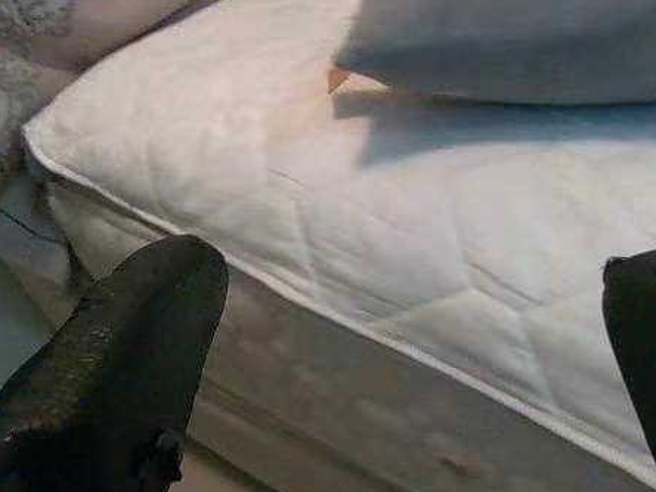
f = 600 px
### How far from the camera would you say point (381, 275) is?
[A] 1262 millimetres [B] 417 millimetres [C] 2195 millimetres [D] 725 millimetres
[B] 417 millimetres

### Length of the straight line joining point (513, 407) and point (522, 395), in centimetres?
1.3 centimetres

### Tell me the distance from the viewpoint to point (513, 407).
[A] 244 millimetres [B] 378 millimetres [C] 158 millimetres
[B] 378 millimetres

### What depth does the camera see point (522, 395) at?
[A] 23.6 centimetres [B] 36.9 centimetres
[B] 36.9 centimetres

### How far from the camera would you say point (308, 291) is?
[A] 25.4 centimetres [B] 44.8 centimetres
[B] 44.8 centimetres

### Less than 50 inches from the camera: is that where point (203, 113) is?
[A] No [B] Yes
[B] Yes

